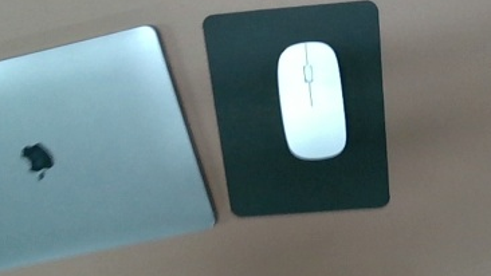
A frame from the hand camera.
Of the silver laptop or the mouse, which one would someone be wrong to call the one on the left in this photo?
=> the mouse
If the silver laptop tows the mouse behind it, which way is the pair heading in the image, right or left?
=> left
